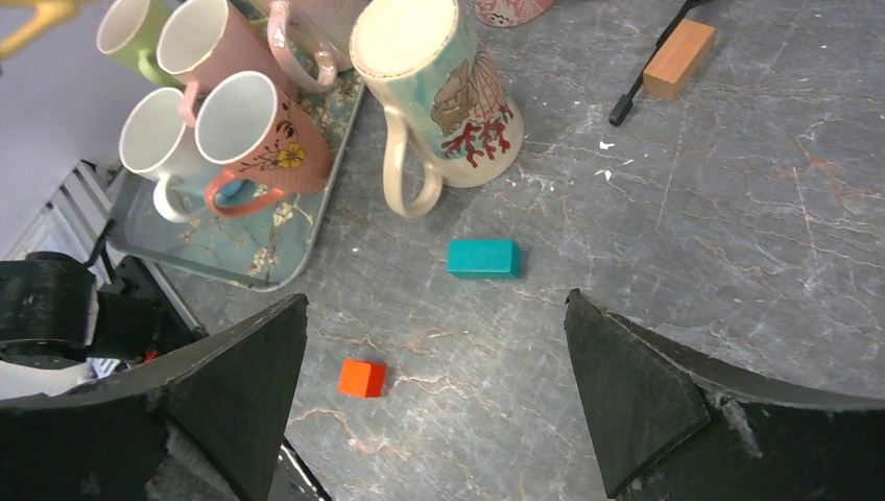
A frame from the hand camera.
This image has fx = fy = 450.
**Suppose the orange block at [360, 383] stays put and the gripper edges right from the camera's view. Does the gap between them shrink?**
no

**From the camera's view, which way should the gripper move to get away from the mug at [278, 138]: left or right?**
right

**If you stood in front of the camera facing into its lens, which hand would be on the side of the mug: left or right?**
right

